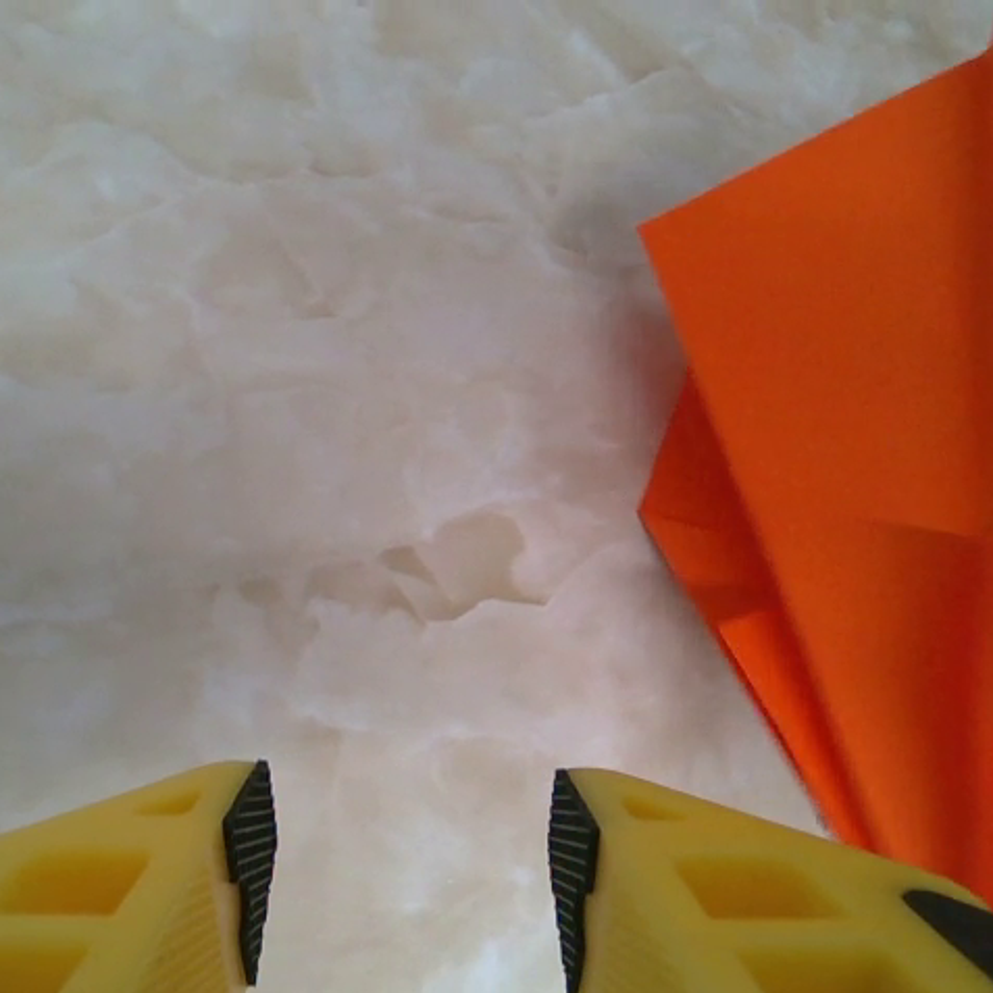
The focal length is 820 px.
**Question:** How far do the fingertips need to slide left or right to match up with the orange paper located at 887,481, in millimetres?
**Answer:** 105 mm right.

**Question:** How far ahead of the fingertips is the orange paper located at 887,481, measured along the gripper's pointing direction, in millimetres?
**Answer:** The orange paper located at 887,481 is 95 mm ahead.

